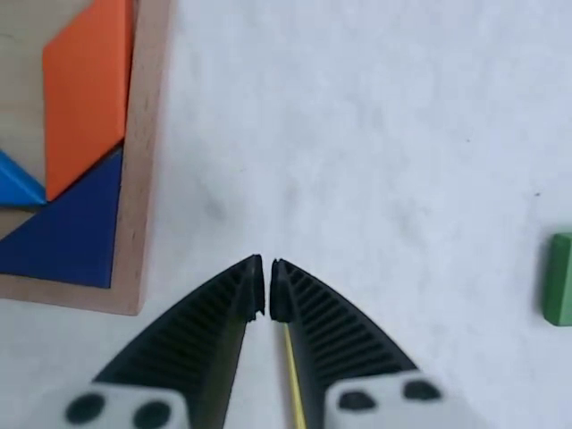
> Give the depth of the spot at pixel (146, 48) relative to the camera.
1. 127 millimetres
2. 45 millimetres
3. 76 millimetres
1
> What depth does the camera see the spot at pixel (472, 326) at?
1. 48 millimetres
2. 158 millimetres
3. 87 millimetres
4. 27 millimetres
2
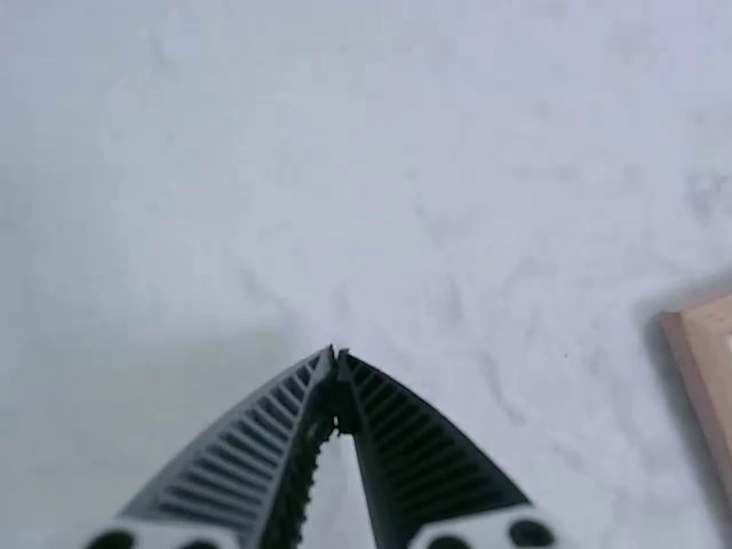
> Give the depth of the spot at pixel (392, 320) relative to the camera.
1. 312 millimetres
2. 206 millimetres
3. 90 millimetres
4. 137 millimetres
4
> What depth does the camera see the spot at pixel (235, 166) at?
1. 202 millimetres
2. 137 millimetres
2
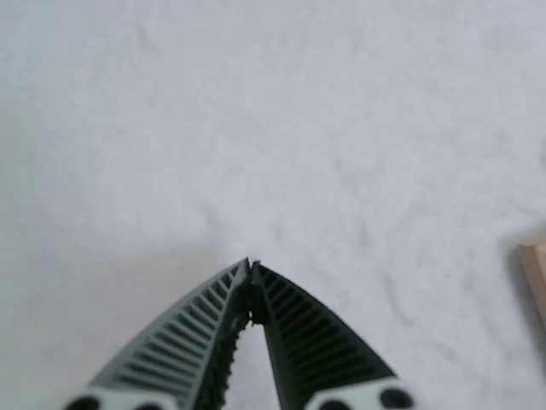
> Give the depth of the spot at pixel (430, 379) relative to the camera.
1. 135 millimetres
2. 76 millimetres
1
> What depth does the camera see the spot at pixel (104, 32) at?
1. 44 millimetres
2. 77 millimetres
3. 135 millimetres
3
